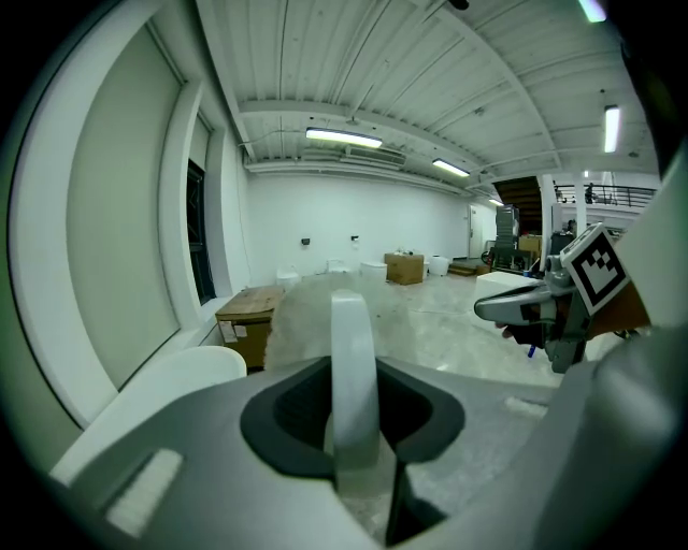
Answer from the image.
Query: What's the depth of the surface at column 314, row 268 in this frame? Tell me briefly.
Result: Maybe 11.2 ft.
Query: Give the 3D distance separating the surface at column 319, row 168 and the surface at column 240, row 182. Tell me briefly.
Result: Estimated: 4.8 ft.
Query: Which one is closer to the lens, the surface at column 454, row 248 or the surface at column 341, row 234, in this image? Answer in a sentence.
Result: It's the surface at column 341, row 234.
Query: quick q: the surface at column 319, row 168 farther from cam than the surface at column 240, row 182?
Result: yes
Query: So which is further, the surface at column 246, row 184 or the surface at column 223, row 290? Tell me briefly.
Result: The surface at column 246, row 184.
